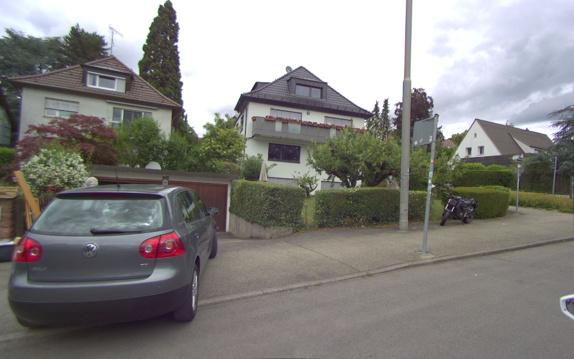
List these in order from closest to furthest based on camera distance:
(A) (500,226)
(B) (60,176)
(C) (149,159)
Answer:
(B) (60,176)
(A) (500,226)
(C) (149,159)

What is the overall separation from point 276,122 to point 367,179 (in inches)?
461

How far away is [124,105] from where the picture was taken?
23.1 meters

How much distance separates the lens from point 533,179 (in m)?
31.8

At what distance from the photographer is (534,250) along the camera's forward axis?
6.91m

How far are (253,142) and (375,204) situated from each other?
15.7 metres

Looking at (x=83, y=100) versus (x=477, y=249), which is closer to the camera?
(x=477, y=249)

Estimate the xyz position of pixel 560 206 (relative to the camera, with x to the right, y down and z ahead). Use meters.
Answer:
(15.74, 1.41, 17.04)

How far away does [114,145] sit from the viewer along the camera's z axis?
50.8 ft

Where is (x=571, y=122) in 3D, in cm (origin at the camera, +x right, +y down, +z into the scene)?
(2758, -552, 2879)

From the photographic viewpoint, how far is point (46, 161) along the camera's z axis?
29.3ft

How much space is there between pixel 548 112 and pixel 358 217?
1405 inches

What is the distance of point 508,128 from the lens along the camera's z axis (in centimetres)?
4977

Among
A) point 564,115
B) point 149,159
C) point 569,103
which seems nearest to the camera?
point 149,159

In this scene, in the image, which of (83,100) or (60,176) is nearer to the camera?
(60,176)

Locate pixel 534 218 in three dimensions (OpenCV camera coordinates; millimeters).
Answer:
(10003, 1457, 12017)

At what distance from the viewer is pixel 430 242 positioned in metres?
7.19

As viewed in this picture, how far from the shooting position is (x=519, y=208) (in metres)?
16.1

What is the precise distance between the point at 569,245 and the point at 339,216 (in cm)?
595

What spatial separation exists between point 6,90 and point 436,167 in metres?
43.1

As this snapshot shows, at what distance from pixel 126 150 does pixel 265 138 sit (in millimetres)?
10883

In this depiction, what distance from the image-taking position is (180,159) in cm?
1872

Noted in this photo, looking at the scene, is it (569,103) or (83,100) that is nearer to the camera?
(83,100)
